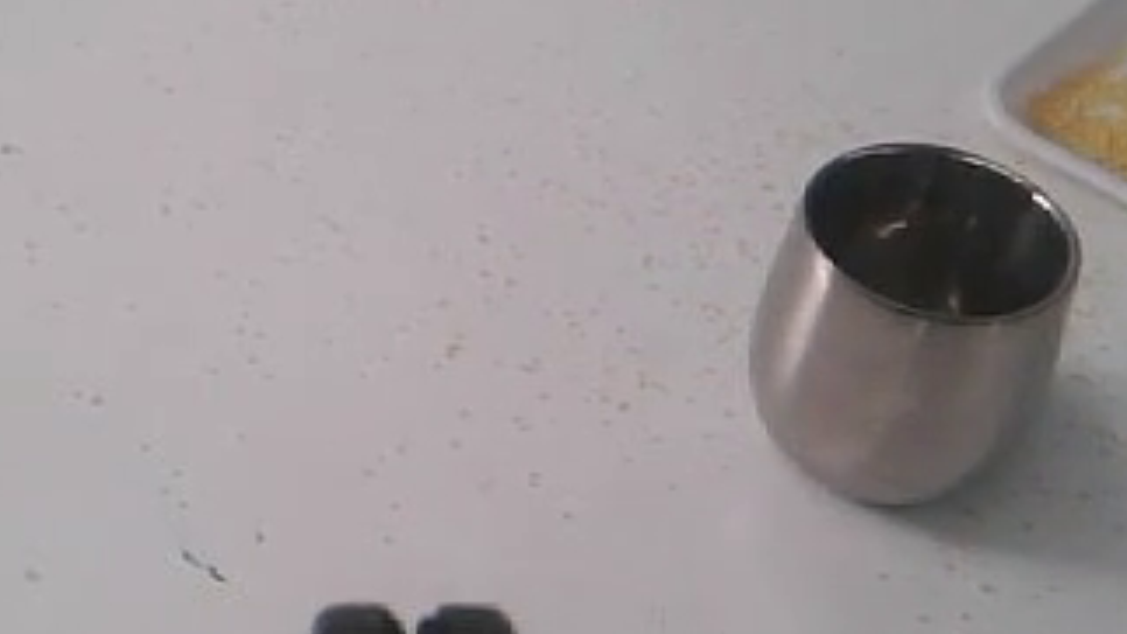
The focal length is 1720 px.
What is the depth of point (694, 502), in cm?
45.7
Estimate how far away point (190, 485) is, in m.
0.454
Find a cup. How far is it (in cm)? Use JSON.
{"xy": [929, 264], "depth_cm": 46.5}
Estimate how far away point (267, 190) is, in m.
0.544
